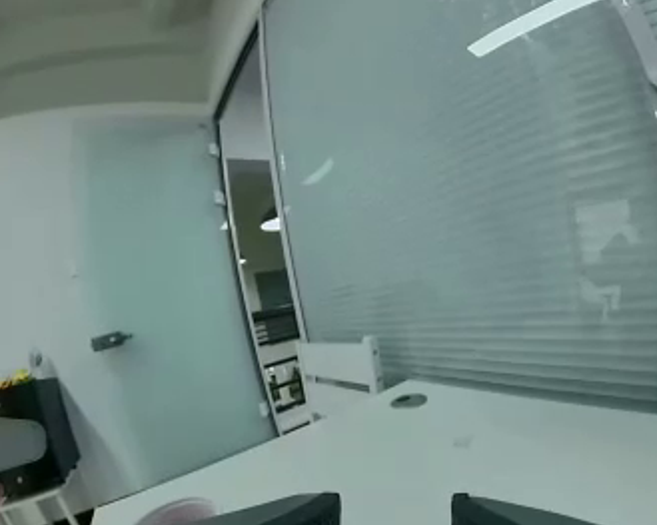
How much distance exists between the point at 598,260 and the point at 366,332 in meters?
0.56

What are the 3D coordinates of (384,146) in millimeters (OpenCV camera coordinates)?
(116, -261, 672)

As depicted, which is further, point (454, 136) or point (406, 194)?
point (406, 194)

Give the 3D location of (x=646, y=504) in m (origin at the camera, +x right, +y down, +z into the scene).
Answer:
(0.242, 0.174, 0.099)

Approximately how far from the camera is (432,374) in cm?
57.7

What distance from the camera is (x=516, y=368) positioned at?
0.41 metres

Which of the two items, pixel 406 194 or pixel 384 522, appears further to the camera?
pixel 406 194

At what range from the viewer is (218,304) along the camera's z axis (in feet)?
5.98

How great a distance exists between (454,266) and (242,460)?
48.0 cm

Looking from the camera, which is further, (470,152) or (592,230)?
(470,152)

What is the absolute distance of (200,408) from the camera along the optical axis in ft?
5.29

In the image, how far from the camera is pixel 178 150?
6.263 ft

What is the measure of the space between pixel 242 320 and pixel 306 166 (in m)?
1.20

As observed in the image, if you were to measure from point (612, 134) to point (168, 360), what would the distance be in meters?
1.96

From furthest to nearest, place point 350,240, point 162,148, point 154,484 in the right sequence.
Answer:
point 162,148, point 154,484, point 350,240

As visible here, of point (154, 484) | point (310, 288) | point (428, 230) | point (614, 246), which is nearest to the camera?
point (614, 246)

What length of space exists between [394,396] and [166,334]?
1.55 m

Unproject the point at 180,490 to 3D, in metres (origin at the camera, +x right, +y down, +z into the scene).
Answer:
(-0.214, 0.283, 0.319)

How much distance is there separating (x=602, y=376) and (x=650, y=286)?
0.14 m

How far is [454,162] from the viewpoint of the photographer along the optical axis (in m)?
0.52

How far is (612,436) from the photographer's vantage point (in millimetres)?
196

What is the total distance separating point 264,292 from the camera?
2.68 metres

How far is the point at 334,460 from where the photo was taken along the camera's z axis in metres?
0.33
